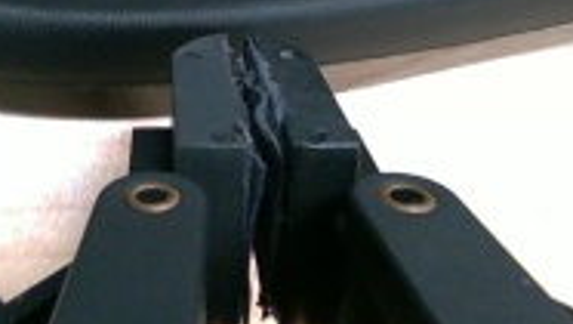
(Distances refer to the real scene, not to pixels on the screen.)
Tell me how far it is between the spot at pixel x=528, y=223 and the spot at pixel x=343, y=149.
I'd say 8.6 centimetres.

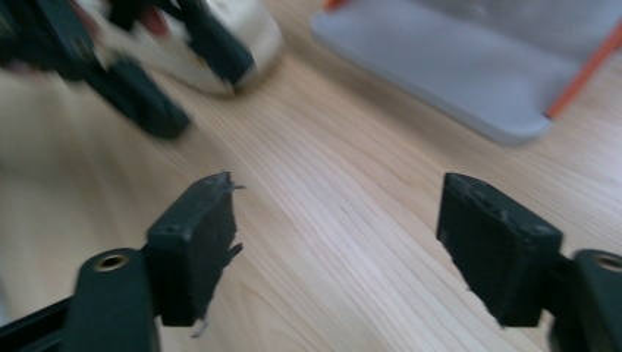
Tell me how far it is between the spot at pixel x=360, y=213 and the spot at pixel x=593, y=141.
I'd say 17.7 centimetres.

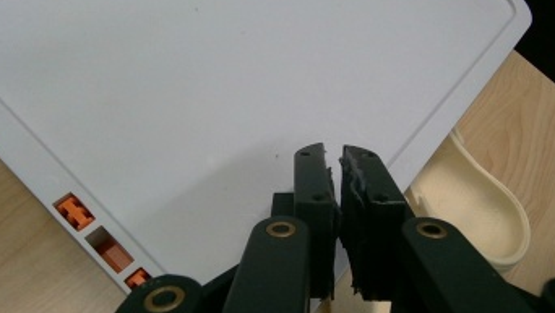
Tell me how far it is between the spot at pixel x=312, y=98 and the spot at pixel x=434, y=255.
I'd say 8.1 centimetres.

